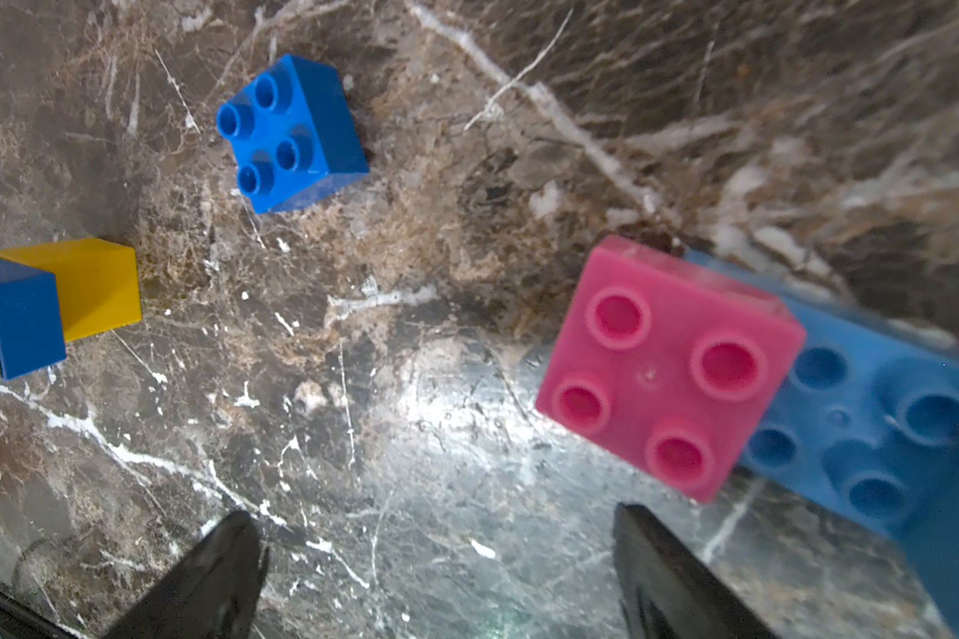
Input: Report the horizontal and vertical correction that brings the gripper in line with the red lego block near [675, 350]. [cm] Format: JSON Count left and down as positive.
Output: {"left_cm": -3.7, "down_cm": -4.6}
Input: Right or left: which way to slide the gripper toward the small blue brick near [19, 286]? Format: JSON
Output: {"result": "left"}
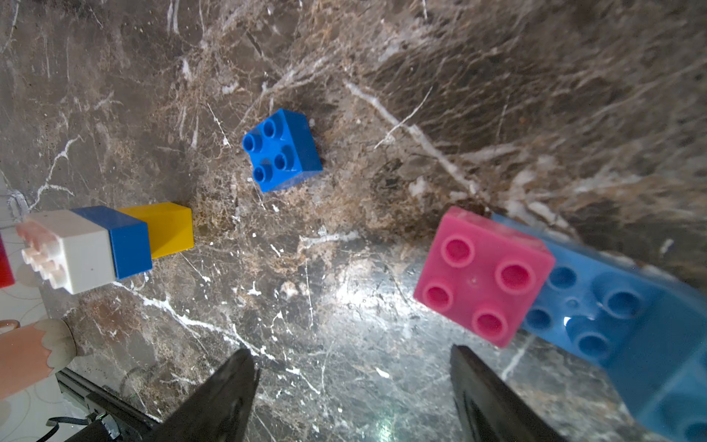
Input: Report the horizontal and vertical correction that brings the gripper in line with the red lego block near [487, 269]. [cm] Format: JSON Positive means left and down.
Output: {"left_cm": -4.1, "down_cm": -4.1}
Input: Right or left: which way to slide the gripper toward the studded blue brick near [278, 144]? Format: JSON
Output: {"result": "left"}
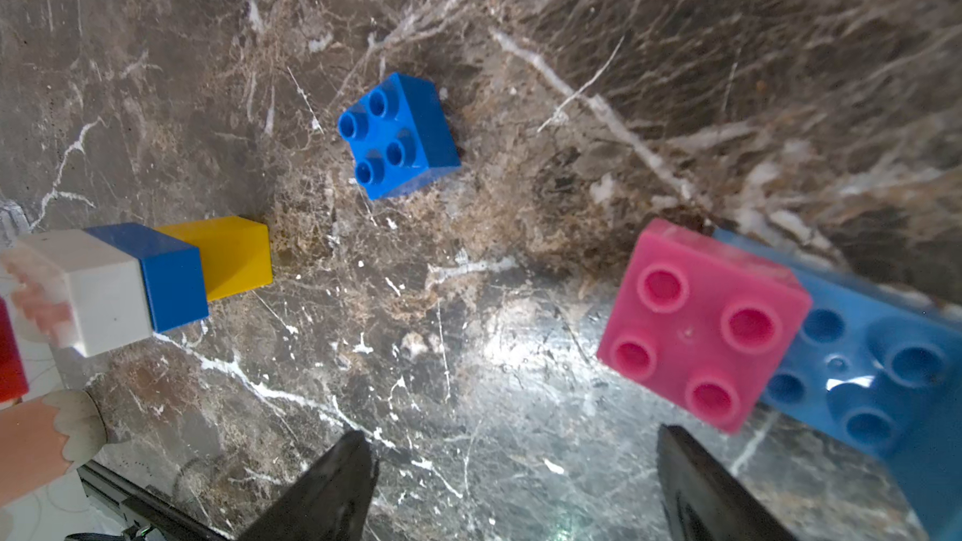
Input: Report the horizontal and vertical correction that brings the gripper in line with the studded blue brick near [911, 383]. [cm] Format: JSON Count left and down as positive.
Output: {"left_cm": -7.9, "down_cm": -3.2}
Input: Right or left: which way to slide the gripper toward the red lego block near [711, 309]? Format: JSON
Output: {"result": "right"}
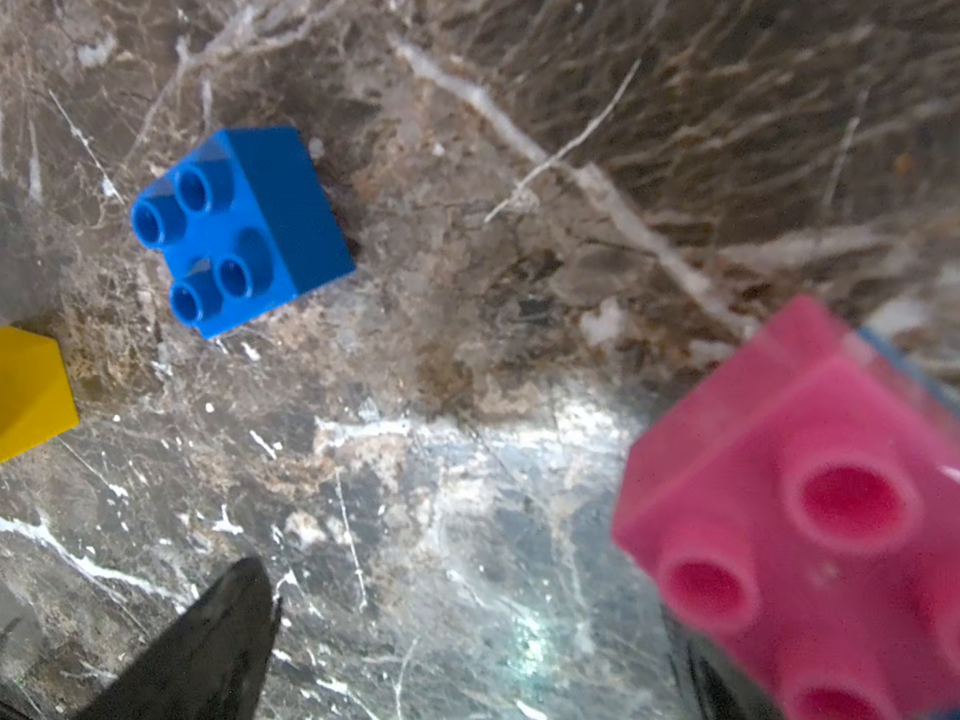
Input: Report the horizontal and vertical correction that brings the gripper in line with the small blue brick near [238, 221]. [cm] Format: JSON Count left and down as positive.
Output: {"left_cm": 4.4, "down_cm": -5.9}
